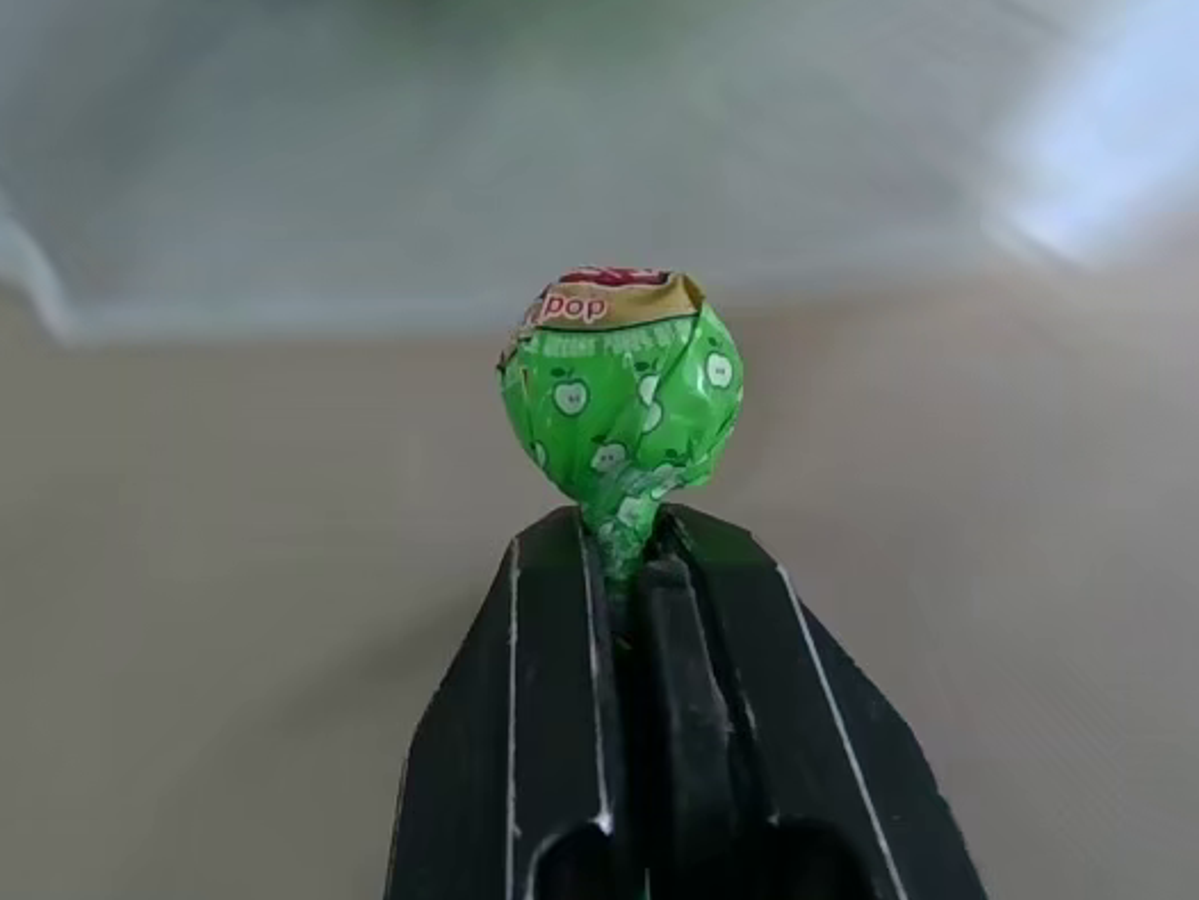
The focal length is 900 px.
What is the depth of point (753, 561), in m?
0.078
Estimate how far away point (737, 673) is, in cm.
6.4
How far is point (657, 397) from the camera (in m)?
0.085
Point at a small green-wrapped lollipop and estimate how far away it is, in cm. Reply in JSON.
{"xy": [623, 413], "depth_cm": 8.5}
